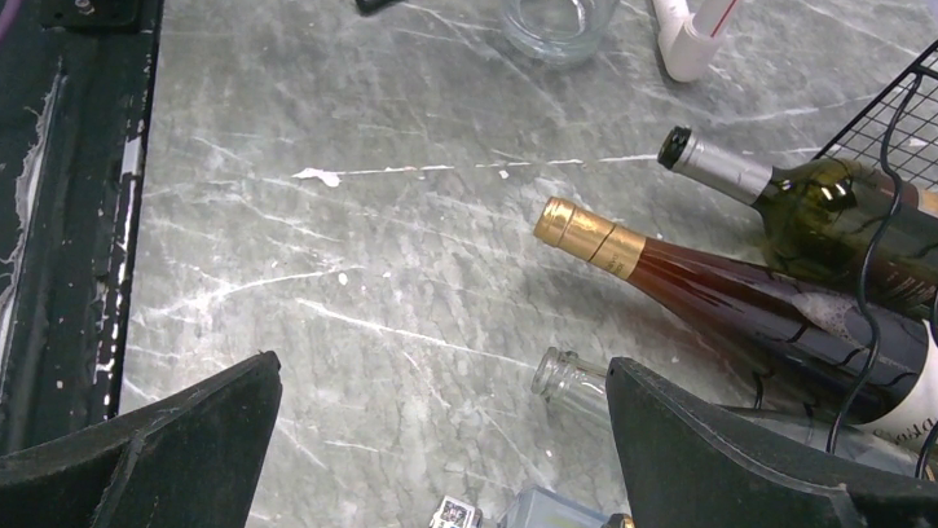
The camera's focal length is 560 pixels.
If the wine bottle located at (780, 320) were pushed sideways toward the image's nearest edge, would it go left or right?
right
To put a marker next to the gold stopper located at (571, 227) on the side nearest the wine bottle located at (780, 320), should it go on the right or left of the gold stopper in the photo?
right
Starting at the middle of the photo, does the path to the wine rack located at (921, 132) head towards or away from the left border?
away from
Which side of the image is free of the wine rack located at (921, 132), right or left?
left
